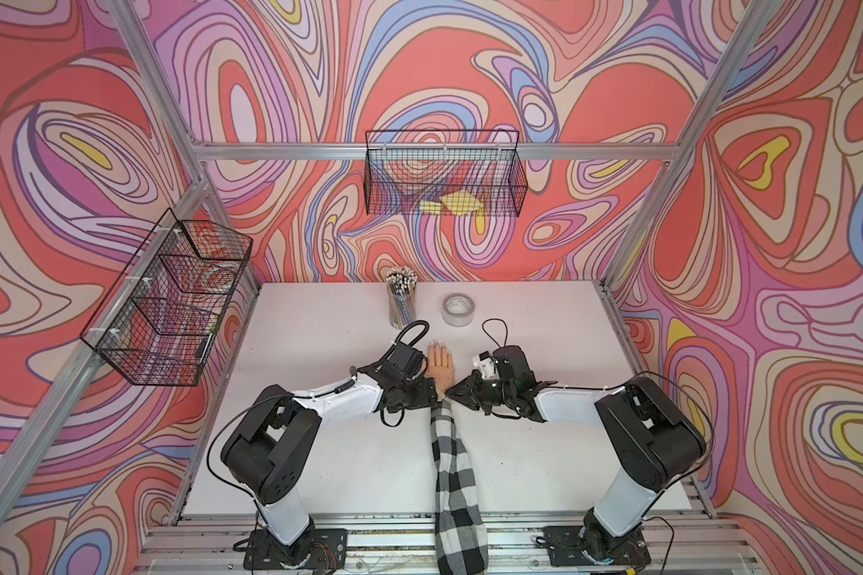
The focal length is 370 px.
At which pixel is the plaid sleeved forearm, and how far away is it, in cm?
(456, 492), 78.4 cm
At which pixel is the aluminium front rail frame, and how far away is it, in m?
(185, 551), 0.760 m
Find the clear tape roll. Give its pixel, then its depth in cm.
(457, 309), 115.1 cm
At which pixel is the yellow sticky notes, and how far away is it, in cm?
(462, 203), 93.3 cm
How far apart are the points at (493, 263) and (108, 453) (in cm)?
107.1
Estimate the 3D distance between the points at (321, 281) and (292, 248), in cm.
14.8
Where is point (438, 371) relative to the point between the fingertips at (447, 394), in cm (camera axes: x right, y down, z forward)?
-1.9, -4.7, 7.5
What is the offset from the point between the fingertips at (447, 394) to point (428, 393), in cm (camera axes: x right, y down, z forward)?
-4.9, -1.6, -7.6
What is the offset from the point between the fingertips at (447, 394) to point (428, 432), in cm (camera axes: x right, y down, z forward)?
-4.9, 8.7, -2.8
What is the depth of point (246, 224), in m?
1.09
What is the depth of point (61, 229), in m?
0.59
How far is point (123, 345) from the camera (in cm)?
66.7
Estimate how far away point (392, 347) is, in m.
0.76
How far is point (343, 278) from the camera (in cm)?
124.6
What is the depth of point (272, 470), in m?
0.46
